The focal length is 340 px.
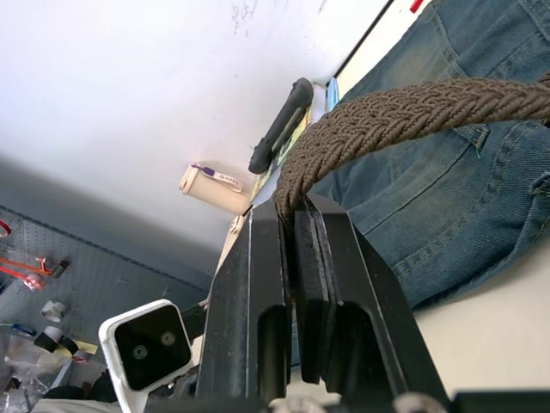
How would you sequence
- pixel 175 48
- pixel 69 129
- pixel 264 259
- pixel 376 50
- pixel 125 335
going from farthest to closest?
pixel 69 129, pixel 175 48, pixel 376 50, pixel 125 335, pixel 264 259

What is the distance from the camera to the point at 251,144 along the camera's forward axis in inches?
32.26

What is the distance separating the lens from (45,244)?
99.4cm

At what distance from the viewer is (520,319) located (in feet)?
0.539

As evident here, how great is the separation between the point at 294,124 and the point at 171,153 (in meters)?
0.373

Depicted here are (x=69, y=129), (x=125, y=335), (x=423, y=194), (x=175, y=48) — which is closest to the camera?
(x=125, y=335)

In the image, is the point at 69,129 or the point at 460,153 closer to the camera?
the point at 460,153

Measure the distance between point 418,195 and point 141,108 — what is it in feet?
2.349

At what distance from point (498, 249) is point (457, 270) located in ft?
0.086

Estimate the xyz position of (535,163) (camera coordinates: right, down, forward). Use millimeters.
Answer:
(140, -22, 176)

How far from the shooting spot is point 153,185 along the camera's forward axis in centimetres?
95.4

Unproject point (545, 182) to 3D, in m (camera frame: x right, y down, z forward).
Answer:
(0.134, -0.011, 0.162)

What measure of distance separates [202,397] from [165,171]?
2.990 feet

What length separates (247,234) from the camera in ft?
0.241

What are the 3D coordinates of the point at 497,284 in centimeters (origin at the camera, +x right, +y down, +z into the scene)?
(12.4, 4.4, 18.4)

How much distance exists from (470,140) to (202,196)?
0.702m

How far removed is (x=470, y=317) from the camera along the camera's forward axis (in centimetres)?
19.0

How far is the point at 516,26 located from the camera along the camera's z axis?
247mm

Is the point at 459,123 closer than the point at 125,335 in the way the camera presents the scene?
Yes

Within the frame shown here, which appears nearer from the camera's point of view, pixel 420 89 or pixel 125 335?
pixel 420 89

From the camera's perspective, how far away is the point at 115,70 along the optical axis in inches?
29.05

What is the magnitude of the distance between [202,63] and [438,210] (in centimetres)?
61.4

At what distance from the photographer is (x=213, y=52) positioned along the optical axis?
0.685m
